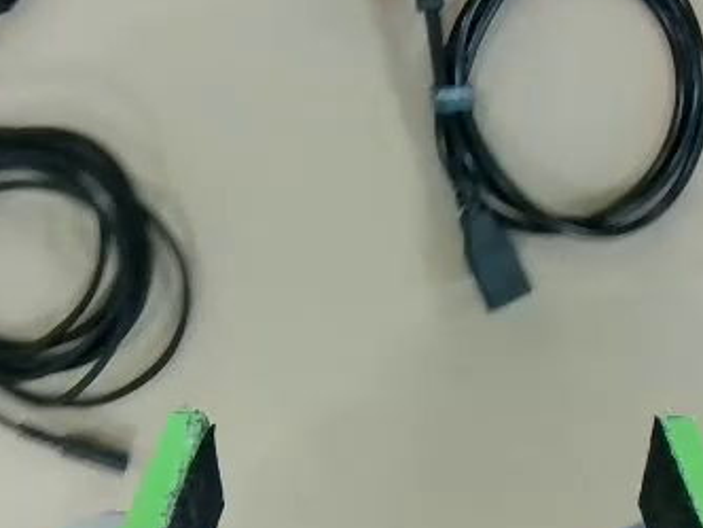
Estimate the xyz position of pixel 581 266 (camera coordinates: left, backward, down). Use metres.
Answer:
(-0.116, -0.375, 0.001)

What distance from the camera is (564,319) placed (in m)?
0.38

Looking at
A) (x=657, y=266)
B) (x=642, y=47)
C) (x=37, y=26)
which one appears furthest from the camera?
(x=657, y=266)

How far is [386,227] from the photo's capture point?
1.172 feet

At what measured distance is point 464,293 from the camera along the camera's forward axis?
14.55 inches

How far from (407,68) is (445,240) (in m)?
0.08

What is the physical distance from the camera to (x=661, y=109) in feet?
1.19

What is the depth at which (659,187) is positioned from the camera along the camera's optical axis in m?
0.36

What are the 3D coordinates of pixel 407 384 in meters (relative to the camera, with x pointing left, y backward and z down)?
(-0.027, -0.376, 0.060)

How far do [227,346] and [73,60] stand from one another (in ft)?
0.49

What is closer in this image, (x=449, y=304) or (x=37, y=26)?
(x=37, y=26)

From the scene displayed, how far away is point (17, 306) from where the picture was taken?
1.119ft

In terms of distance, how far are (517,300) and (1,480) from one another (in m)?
0.28

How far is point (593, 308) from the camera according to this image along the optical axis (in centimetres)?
38.1

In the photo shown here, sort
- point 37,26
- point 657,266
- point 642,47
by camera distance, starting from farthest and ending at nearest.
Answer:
point 657,266, point 642,47, point 37,26

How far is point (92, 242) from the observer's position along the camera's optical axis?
340 millimetres

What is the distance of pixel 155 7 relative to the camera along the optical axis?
321mm

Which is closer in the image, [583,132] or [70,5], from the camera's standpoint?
[70,5]

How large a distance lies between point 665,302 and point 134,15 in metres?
0.30

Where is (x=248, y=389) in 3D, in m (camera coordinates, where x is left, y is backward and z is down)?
(0.050, -0.366, 0.060)

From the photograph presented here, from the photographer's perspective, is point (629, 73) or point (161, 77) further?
point (629, 73)

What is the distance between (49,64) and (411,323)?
0.21 meters

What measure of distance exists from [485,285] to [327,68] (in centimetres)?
12.1
